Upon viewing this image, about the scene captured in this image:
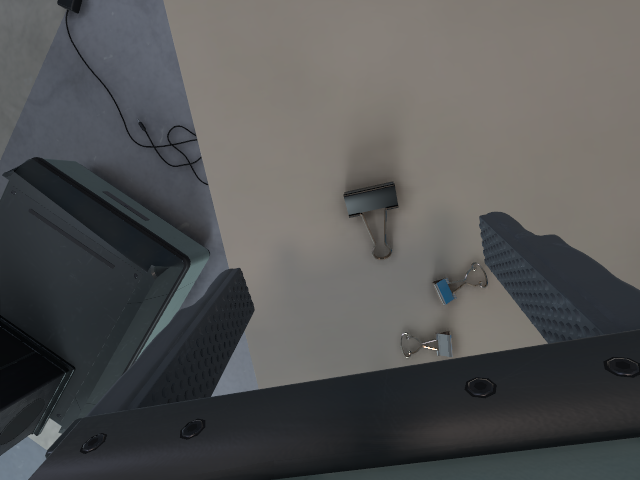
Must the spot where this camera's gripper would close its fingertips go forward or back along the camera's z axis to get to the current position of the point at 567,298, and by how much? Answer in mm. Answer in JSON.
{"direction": "back", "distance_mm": 86}

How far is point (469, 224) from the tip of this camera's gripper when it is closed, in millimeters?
174

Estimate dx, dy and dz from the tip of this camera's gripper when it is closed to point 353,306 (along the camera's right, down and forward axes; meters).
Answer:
(0.011, 0.046, 0.160)

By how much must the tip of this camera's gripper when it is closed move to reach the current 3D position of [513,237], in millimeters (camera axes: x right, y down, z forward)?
(50, -13, -44)

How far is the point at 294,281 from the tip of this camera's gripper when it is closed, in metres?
0.17

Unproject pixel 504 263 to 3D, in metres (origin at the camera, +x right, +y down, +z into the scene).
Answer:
(0.068, 0.009, 0.145)

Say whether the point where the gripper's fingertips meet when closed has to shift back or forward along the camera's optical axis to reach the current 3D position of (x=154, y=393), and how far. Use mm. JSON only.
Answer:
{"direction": "back", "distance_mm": 75}

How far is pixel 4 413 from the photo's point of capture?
79.8cm

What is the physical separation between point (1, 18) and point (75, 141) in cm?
40.9

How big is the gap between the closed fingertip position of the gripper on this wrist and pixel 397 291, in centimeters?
16.3

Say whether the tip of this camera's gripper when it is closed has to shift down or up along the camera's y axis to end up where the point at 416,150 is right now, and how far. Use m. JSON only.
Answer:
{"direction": "up", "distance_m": 0.085}

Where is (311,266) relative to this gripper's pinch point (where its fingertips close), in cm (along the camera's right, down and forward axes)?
(-2.6, 1.1, 16.1)

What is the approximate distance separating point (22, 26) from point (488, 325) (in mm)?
1466

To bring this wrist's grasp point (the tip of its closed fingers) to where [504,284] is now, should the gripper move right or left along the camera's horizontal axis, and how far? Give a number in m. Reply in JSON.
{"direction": "right", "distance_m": 0.052}

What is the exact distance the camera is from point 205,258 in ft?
3.51

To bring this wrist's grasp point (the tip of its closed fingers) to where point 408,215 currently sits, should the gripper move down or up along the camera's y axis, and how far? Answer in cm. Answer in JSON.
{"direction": "up", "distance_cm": 3.2}

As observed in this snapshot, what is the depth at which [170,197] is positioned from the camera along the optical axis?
115.1cm

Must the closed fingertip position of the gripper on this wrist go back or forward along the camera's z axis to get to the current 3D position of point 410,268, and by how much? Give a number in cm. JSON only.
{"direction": "forward", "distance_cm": 14.9}

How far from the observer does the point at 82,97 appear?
1.15m

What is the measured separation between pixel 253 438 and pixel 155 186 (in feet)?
3.94
